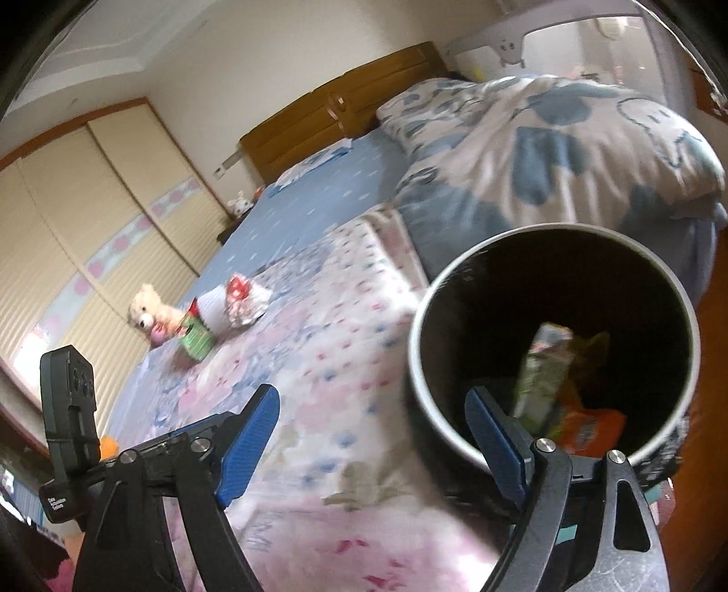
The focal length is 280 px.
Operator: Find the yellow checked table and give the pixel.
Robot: I don't see any yellow checked table in this image.
